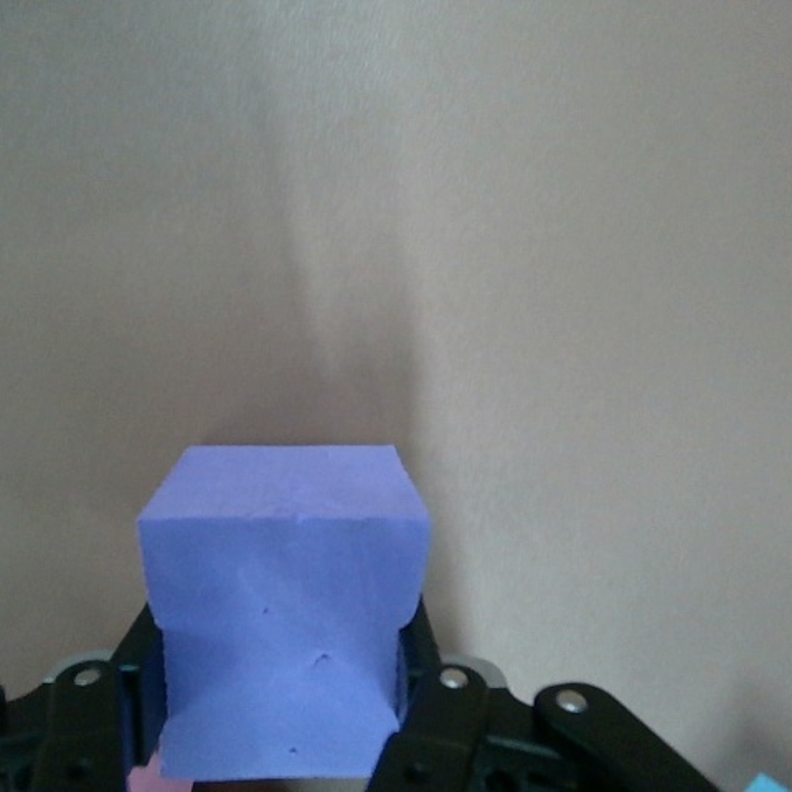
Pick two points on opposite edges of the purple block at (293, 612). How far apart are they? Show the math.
Actual size ≈ 5.3 cm
Endpoints: (153, 614), (412, 611)
Size in the image = √((412 - 153)² + (614 - 611)²) = 259 px
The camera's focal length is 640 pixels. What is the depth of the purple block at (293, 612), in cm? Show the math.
Distance = focal length · actual size / size in the image = 640 · 5.3 / 259 = 13.1 cm
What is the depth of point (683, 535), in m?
0.201
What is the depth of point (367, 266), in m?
0.182
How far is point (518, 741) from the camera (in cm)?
10.5
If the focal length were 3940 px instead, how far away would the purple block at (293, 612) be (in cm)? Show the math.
Distance = focal length · actual size / size in the image = 3940 · 5.3 / 259 = 80.6 cm
